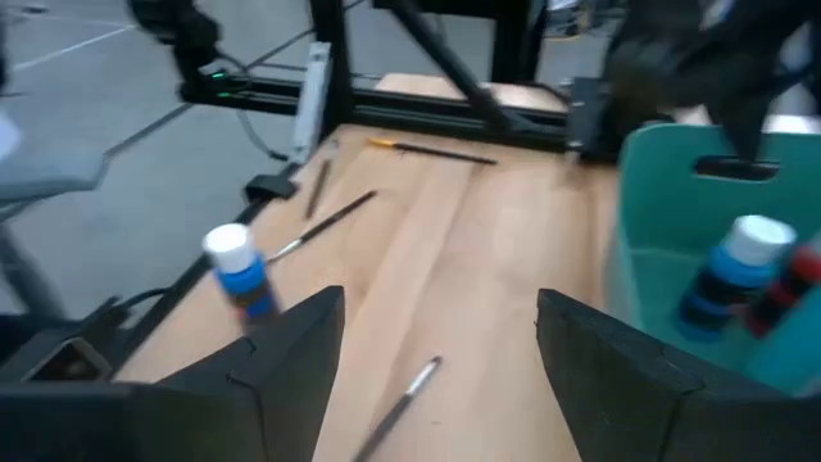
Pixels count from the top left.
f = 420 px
Input: Could you work out how far sideways the hand must move to line up with the white cap at x=760, y=236? Round it.
Output: Right by 20 cm
Input: Could you work out how far sideways the hand must move to line up with the blue bottle at x=736, y=273? Round it.
Output: Right by 20 cm
Input: How much more forward travel do the fingers need to be level with the blue bottle at x=736, y=273? Round it.
Output: About 14 cm
Input: gripper pushed 9.8 cm where it points... still short of the white cap at x=760, y=236? Yes or no?
Output: Yes
